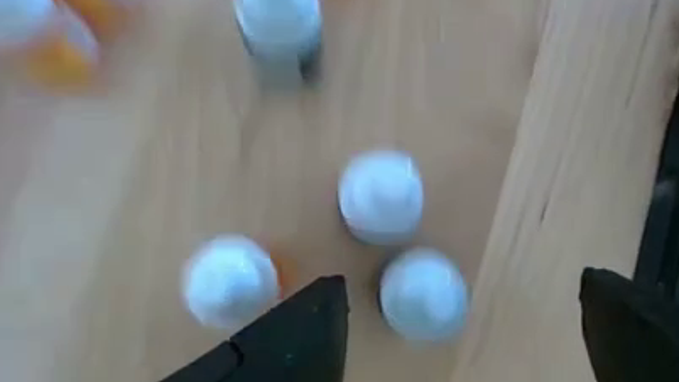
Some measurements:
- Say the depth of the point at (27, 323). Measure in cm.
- 14.5 cm.
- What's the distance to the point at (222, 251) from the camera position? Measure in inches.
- 4.2 in.
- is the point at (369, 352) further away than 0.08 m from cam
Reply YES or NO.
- YES.
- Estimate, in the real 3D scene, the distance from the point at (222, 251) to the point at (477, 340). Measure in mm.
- 78 mm.
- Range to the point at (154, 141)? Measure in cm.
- 15.0 cm.
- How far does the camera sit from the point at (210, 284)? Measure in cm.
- 10.1 cm.
